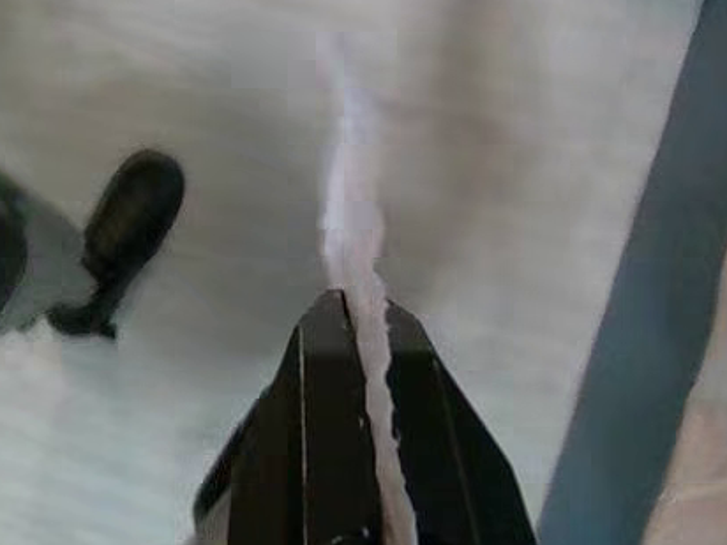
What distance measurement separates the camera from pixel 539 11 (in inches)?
23.53

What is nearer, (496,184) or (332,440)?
(332,440)

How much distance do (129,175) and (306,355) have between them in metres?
0.559

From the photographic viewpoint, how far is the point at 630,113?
0.609m

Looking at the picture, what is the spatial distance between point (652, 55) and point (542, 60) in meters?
0.088

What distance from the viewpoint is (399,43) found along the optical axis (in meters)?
0.605

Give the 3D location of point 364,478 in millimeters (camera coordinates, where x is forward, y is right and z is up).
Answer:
(72, 0, -20)

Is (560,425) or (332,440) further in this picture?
(560,425)

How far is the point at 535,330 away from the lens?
63.4 centimetres

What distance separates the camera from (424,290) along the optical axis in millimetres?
633

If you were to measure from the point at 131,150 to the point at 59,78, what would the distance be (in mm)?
96

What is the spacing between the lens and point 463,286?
63.1 cm

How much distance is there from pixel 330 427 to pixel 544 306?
0.576m

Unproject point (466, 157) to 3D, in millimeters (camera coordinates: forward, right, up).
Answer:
(616, 87, 99)

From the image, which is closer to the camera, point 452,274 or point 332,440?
point 332,440

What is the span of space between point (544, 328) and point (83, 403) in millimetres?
427

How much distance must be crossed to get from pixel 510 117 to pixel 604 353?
0.214m

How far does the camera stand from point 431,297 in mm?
633

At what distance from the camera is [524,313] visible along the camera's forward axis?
632 millimetres

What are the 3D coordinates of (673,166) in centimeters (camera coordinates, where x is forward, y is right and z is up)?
(58.4, 24.3, 8.5)

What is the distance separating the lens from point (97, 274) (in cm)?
57.2
